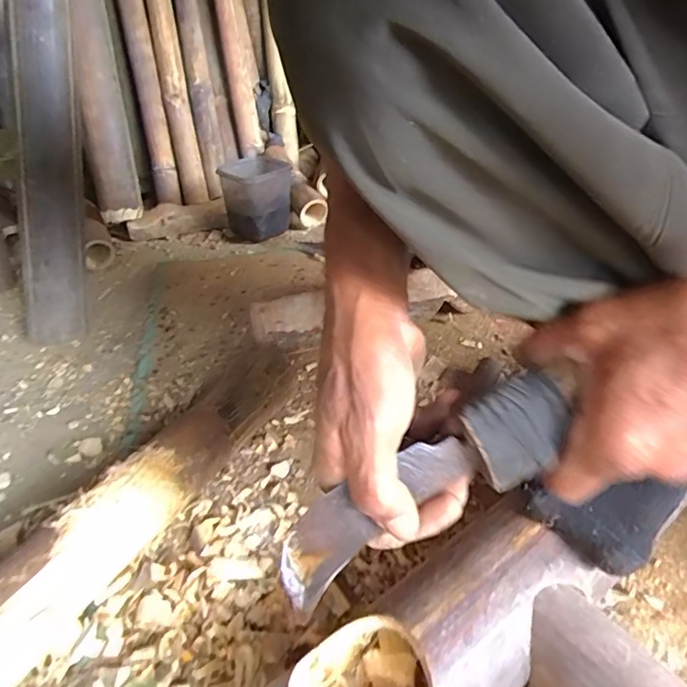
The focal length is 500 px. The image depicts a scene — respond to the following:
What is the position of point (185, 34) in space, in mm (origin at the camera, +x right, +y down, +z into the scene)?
(-330, -649, 966)

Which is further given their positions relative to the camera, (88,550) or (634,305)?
(88,550)

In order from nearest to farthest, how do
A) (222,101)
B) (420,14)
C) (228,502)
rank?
(420,14)
(228,502)
(222,101)

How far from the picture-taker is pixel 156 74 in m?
0.962

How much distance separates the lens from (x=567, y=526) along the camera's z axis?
33.9 cm

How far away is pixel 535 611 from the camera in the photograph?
0.319 m

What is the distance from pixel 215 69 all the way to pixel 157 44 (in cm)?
12.7

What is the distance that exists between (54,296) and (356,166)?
21.42 inches

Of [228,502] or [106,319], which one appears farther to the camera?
[106,319]

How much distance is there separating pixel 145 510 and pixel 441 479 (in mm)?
231

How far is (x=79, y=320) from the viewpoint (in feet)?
2.032

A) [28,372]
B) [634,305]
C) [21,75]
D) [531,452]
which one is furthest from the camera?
[28,372]

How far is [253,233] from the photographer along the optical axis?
0.862 meters

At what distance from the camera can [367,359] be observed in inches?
10.32

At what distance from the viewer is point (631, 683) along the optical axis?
0.946 feet

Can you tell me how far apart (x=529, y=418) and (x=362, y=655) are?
7.06 inches

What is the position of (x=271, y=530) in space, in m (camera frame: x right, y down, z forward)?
(-0.060, 0.149, 0.426)

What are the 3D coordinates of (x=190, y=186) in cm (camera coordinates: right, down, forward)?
(-31.1, -32.0, 97.4)

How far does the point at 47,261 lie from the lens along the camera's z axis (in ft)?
1.878

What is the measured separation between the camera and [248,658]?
0.342 metres

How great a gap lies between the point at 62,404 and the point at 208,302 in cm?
23.9

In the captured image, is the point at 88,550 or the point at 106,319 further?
the point at 106,319

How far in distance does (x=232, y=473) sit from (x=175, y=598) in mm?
113
